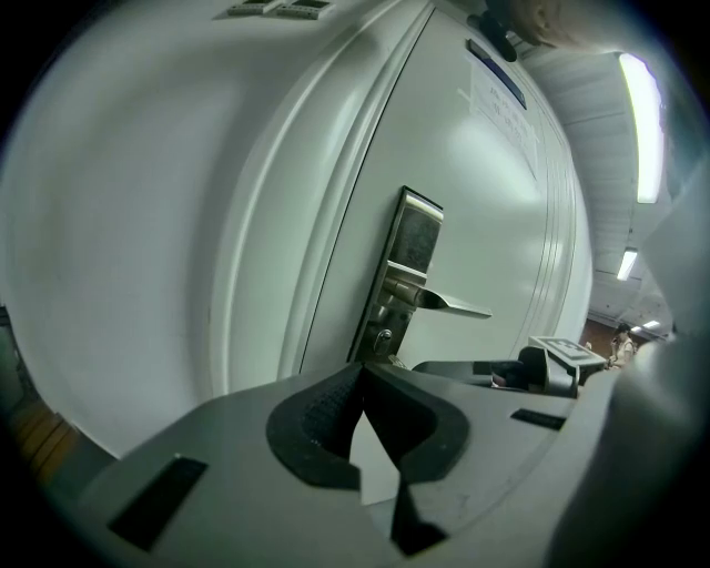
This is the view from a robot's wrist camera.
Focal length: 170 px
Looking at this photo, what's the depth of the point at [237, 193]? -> 12.6 cm
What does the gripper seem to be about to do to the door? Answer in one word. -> Open
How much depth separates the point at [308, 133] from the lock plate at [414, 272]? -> 6.8 cm
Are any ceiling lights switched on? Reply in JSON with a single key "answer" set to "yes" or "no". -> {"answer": "yes"}
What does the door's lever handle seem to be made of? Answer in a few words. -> Shiny metal
